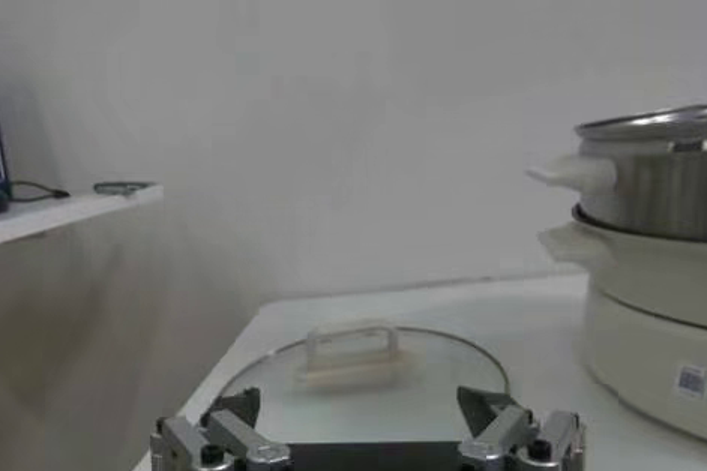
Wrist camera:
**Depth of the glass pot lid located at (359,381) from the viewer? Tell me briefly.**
Around 502 mm.

